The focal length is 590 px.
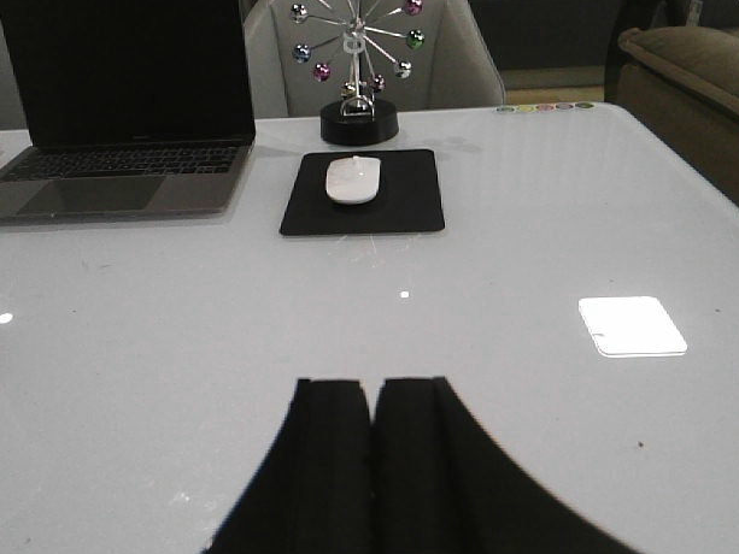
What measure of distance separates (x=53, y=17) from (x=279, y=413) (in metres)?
0.625

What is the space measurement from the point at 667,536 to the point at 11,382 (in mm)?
425

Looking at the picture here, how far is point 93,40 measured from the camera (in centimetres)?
73.8

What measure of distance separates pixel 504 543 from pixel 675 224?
0.572 meters

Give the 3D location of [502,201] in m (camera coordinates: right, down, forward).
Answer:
(0.139, -0.079, 0.623)

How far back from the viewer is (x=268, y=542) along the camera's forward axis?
7.4 centimetres

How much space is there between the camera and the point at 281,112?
1.014 m

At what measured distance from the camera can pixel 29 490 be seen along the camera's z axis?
34.7cm

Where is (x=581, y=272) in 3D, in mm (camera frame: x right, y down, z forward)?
(180, -4, 508)

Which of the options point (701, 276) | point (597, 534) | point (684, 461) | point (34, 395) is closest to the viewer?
point (597, 534)

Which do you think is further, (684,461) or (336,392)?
(684,461)

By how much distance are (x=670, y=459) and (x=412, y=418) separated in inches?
12.04

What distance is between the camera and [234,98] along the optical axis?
0.770 m

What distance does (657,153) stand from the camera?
2.325 feet

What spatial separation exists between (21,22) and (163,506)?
67.3 cm

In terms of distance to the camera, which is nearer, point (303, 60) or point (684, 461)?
point (684, 461)

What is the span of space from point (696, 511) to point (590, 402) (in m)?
0.084

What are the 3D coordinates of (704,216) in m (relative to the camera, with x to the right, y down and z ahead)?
(0.322, -0.059, 0.578)

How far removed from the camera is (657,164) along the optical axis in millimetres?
683

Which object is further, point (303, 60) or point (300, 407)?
point (303, 60)

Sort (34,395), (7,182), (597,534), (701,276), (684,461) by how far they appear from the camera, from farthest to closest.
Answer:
(7,182), (701,276), (34,395), (684,461), (597,534)

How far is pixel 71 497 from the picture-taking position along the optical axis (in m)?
0.341

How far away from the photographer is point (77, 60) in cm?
74.9
